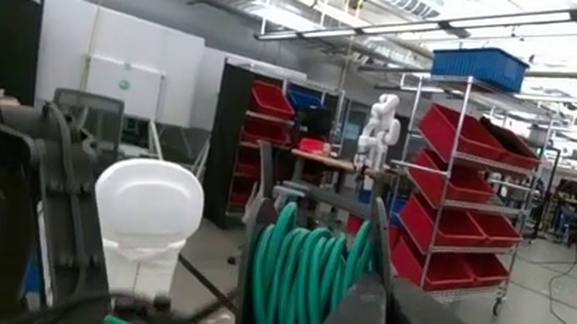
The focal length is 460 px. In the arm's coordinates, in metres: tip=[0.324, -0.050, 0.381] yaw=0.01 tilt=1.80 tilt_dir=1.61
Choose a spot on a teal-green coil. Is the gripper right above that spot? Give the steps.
Teal-green coil: at (299, 283)
Where the gripper would land: (387, 293)
Error right in the picture ≈ -0.021 m
Error up in the picture ≈ -0.003 m
Picture right, in the arm's axes = (cos(yaw), sin(yaw)) = (cos(0.01), sin(0.01)) = (1.000, 0.010)
Picture up, in the arm's axes = (-sin(yaw), cos(yaw)) = (-0.010, 1.000)
Move = error right × picture right + error up × picture up = -0.021 × (1.000, 0.010) + (-0.003) × (-0.010, 1.000) = (-0.021, -0.003) m
New position = tip + move = (0.324, -0.050) + (-0.021, -0.003) = (0.303, -0.053) m
Length of the move = √((-0.021)² + (-0.003)²) = 0.021 m
Lined up (within 0.02 m)? 0.021 ≥ 0.02, so no
